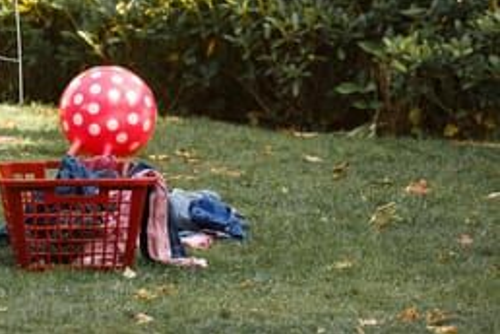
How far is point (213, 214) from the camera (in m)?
9.222
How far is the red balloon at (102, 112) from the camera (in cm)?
880.7
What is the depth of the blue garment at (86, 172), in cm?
848.2
